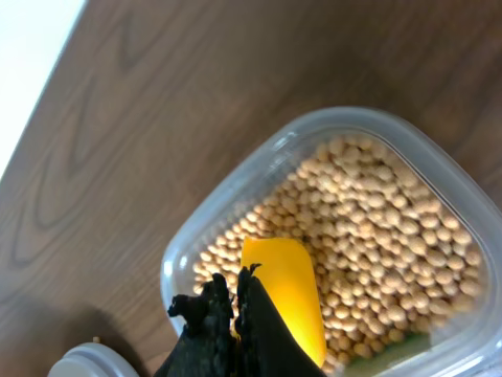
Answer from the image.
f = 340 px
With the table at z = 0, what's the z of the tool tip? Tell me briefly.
The drop is 143 mm.
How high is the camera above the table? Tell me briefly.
The camera is at 219 mm.
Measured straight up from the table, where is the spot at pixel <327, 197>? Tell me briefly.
Its height is 44 mm.
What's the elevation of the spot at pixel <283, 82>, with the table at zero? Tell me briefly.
It's 0 mm up.
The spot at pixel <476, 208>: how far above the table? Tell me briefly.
Its height is 73 mm.
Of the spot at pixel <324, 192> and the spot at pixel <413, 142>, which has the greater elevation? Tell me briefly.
The spot at pixel <413, 142> is higher.
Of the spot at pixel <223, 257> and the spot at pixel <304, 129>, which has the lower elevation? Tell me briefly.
The spot at pixel <223, 257> is lower.
